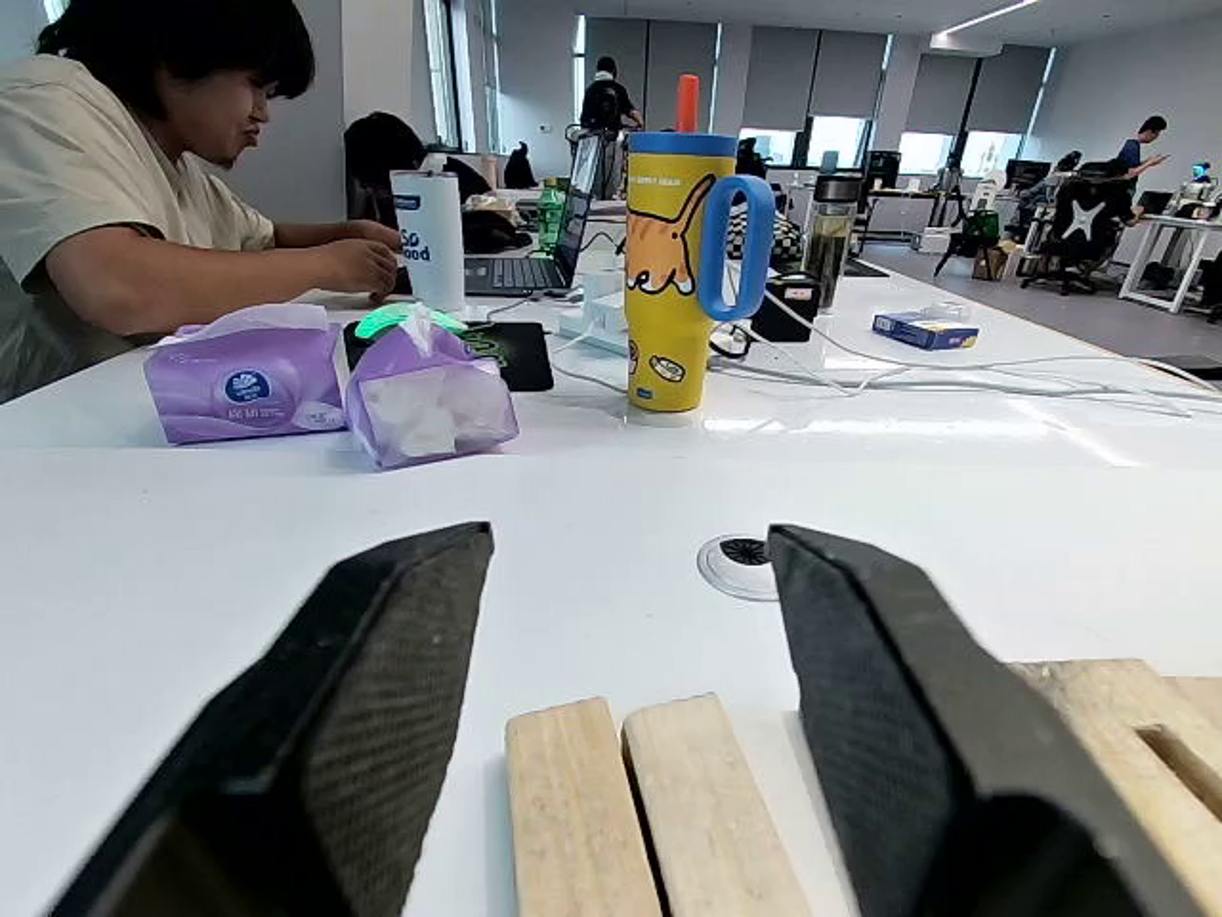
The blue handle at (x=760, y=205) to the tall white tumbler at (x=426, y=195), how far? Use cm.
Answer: 52.4
